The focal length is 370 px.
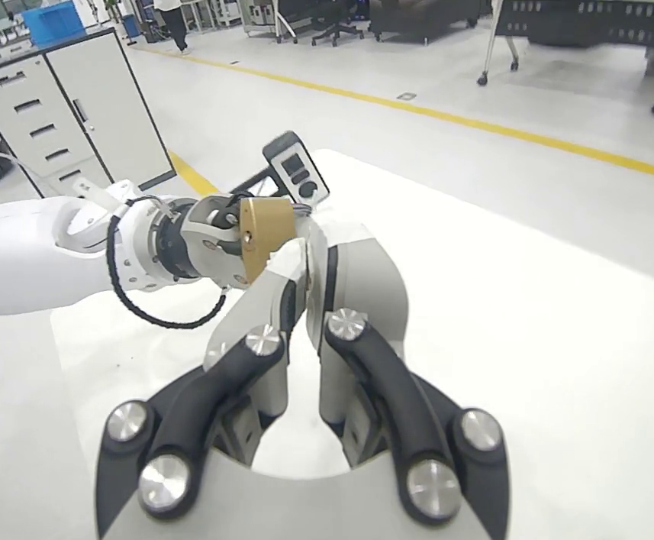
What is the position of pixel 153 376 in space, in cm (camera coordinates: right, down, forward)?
(-20.7, 13.1, 43.8)

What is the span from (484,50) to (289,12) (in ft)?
8.175

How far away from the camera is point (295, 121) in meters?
2.733

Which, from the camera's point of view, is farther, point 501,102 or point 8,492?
point 501,102

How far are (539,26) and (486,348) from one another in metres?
2.845

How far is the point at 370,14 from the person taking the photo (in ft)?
13.011

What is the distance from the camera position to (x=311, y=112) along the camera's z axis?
110.88 inches

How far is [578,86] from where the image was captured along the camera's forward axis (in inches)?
94.61

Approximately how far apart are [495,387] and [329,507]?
36.7 cm

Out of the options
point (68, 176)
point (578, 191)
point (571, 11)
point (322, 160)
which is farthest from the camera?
point (571, 11)

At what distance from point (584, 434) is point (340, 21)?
5.144 metres

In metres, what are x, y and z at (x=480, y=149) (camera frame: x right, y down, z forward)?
(0.852, -0.660, 2.041)

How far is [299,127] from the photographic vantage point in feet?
8.649

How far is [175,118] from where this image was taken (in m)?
3.232

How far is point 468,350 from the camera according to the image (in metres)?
0.410

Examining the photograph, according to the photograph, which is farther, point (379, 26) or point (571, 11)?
point (379, 26)

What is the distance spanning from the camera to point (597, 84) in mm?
2399
